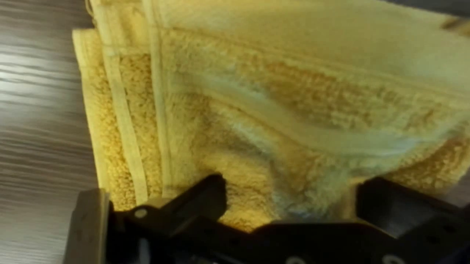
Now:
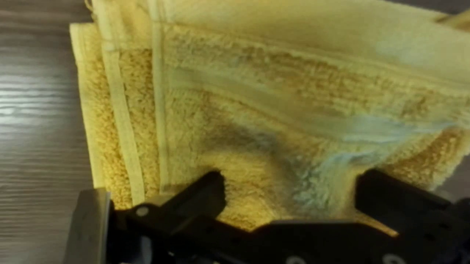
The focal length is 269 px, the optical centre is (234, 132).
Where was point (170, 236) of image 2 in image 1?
on the gripper
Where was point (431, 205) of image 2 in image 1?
on the gripper
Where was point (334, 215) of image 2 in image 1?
out of view
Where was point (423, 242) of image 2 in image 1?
on the gripper
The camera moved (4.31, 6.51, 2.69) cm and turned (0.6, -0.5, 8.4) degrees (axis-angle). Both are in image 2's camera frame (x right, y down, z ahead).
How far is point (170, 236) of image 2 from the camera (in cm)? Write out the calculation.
Same point in image 1: it moves with the camera, so can't triangulate
Depth by eye ≈ 8.5 cm
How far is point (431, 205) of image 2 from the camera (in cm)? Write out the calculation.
Same point in image 1: it moves with the camera, so can't triangulate
Depth by eye ≈ 10.1 cm
